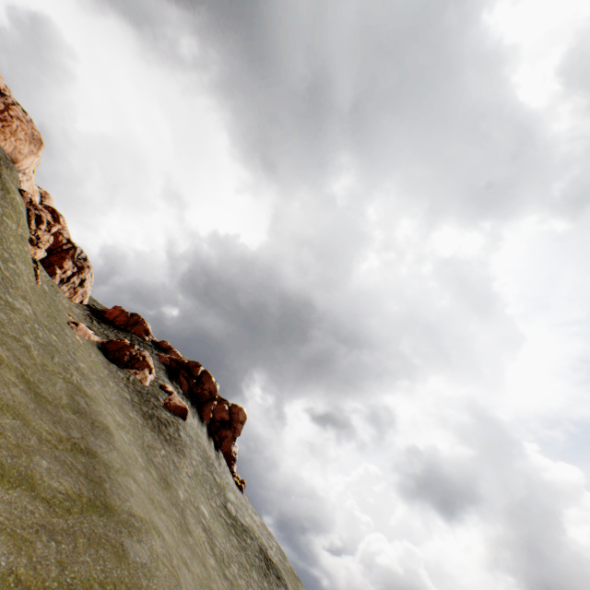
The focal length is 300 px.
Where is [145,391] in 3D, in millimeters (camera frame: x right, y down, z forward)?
(-14679, 9440, 28906)

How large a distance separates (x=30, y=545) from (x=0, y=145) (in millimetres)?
41508

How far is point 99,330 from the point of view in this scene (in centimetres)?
3572

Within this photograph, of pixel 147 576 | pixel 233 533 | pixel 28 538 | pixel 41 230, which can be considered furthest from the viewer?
pixel 41 230

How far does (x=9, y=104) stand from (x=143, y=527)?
47305 mm

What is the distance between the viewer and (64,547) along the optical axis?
24.2 ft

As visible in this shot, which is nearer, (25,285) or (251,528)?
(25,285)

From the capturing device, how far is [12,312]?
1594 cm

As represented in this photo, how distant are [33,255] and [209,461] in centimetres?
2540

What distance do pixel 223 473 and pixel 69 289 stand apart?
103 feet

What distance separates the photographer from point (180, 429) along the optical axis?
27.7 m

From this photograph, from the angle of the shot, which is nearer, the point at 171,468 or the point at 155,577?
the point at 155,577

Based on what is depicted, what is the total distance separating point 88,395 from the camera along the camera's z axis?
17.1 meters

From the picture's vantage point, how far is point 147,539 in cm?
1026

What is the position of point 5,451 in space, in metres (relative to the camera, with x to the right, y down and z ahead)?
(-8.17, 4.40, 8.31)

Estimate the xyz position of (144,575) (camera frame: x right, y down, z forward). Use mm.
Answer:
(-4511, 8401, 8828)

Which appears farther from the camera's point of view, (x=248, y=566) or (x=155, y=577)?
(x=248, y=566)

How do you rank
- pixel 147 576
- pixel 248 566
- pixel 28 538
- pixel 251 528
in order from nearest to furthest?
1. pixel 28 538
2. pixel 147 576
3. pixel 248 566
4. pixel 251 528

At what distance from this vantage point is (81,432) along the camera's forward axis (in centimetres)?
1302

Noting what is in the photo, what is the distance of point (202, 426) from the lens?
129 ft

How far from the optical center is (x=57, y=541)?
7.38 meters

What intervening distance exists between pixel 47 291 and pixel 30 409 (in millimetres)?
21949

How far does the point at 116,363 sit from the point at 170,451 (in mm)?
11485
